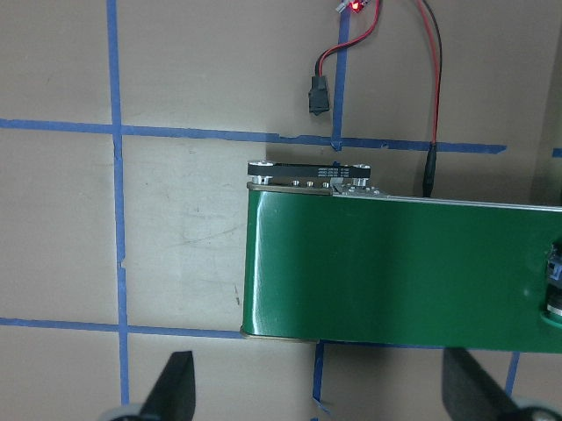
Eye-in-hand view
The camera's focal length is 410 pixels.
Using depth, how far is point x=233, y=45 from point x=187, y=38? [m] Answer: In the real scene, point x=233, y=45 and point x=187, y=38 are separated by 0.048m, point to point.
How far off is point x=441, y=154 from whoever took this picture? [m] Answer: Measured from the camera, point x=441, y=154 is 0.445m away.
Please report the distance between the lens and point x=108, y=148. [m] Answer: From the viewpoint of this photo, point x=108, y=148 is 0.447m away.
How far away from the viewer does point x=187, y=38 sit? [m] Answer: Point x=187, y=38 sits 0.422m from the camera.
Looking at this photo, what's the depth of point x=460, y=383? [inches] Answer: The camera is separated from point x=460, y=383 by 5.1in.
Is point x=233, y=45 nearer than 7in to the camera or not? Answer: No.
